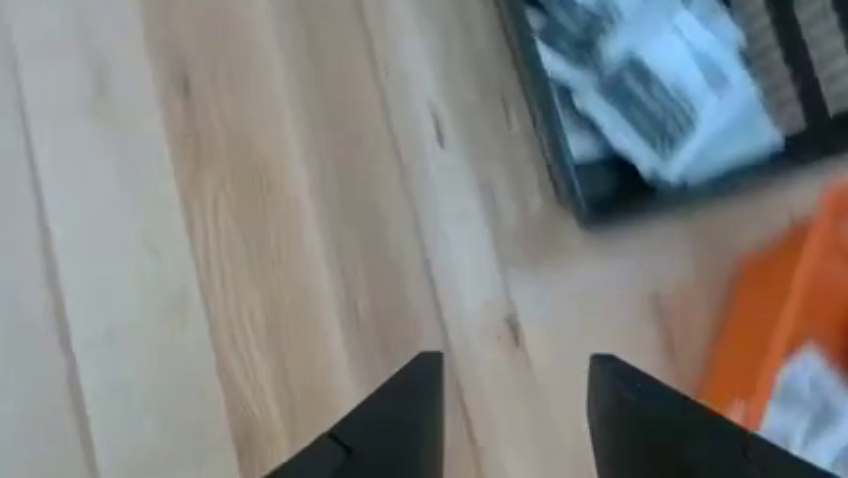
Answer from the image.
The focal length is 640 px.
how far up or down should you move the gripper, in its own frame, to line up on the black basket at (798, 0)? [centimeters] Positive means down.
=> -6.5
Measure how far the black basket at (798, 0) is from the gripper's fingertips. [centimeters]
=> 17.8
